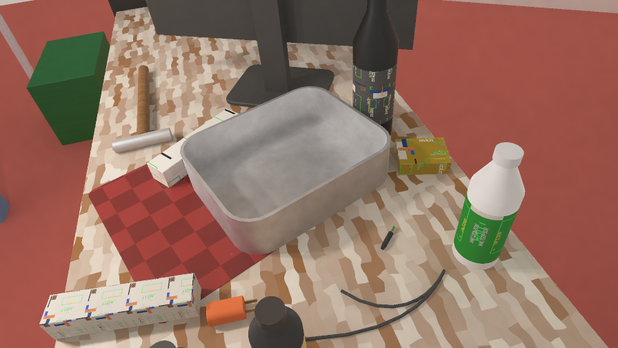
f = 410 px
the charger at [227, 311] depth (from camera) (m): 0.525
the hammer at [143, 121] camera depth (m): 0.847
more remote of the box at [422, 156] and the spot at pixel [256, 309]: box at [422, 156]
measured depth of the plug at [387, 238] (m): 0.609
